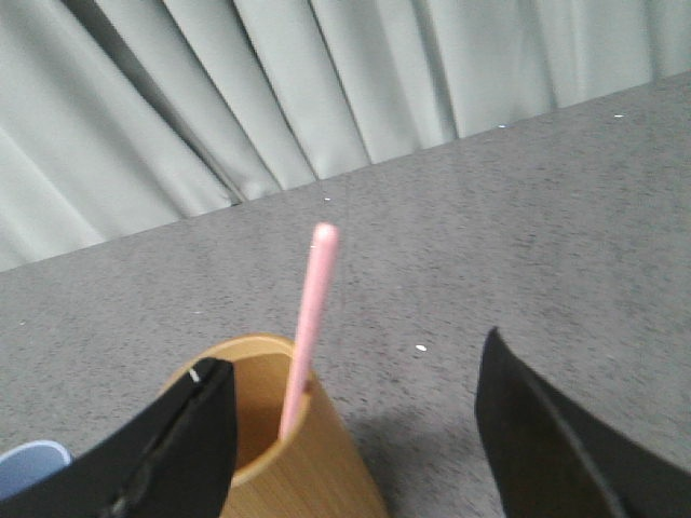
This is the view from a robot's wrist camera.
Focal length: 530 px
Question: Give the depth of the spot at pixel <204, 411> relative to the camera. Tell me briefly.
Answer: It's about 9.6 centimeters away.

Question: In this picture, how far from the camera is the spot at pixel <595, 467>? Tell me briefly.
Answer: The spot at pixel <595, 467> sits about 7.0 centimeters away.

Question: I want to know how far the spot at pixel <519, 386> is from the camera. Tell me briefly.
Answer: Looks like 9.3 centimeters.

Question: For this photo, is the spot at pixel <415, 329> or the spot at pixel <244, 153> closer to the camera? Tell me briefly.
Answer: The spot at pixel <415, 329>, it seems.

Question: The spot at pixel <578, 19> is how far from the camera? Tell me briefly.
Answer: Roughly 54.2 centimeters.

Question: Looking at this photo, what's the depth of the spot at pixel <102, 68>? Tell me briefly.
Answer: 56.8 centimeters or so.

